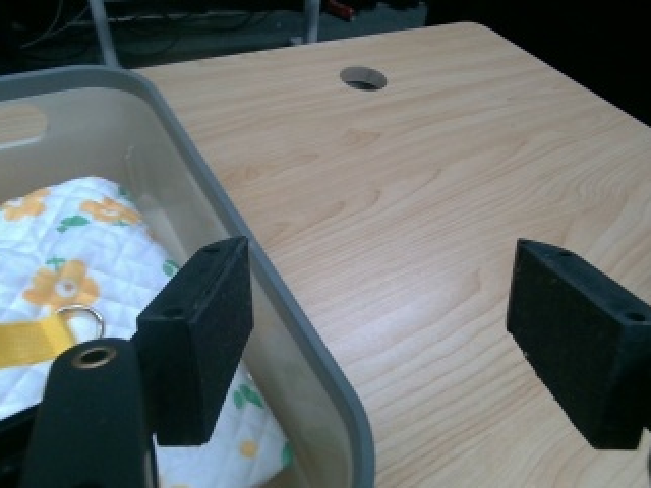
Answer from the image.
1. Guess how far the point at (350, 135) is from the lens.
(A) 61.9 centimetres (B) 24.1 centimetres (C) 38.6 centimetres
C
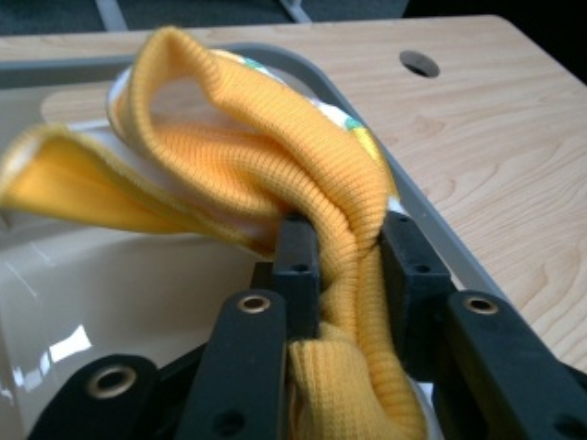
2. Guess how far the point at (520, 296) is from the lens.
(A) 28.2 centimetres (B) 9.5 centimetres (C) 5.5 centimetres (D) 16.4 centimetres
A
